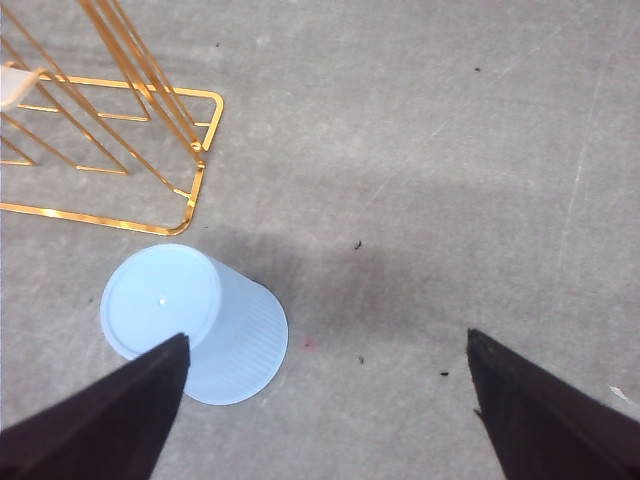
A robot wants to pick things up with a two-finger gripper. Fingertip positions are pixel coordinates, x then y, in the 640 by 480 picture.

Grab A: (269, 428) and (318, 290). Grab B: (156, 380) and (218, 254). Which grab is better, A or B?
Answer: B

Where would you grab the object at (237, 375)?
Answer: [[157, 391], [239, 254]]

